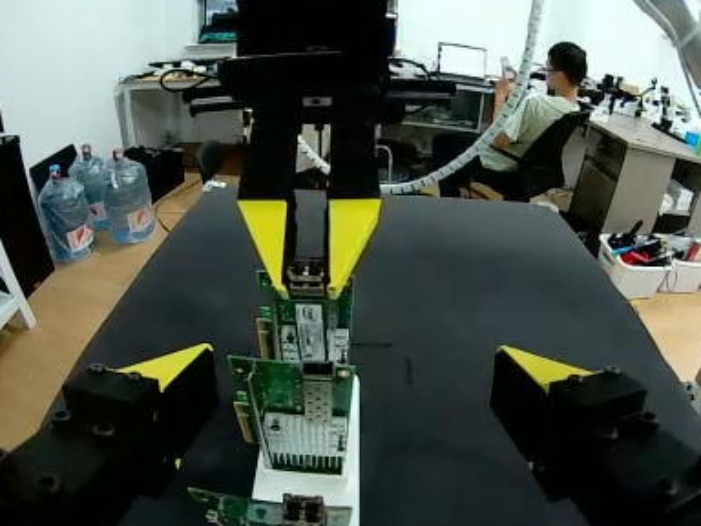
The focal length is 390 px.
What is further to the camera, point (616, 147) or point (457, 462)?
point (616, 147)

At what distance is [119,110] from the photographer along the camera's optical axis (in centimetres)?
228.9

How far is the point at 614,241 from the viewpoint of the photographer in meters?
1.627

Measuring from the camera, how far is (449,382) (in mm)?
360

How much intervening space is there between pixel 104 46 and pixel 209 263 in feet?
8.204

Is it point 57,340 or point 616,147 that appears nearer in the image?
point 57,340

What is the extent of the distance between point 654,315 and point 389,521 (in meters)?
1.953

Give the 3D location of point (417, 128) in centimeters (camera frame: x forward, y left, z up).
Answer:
(260.6, -48.1, 95.4)

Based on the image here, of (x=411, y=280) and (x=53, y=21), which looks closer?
(x=411, y=280)

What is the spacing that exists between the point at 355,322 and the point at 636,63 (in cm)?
347.6

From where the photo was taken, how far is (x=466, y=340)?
1.336ft

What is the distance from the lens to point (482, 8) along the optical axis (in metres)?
2.374

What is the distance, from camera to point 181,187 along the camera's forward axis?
247.1cm

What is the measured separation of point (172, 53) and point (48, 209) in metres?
1.985

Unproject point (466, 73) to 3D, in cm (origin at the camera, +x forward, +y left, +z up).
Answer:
(246.4, -85.5, 135.6)

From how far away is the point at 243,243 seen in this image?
54.5cm

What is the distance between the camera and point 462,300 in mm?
465

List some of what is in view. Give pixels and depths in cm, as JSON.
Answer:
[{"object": "cards", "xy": [292, 411], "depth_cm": 20.8}]
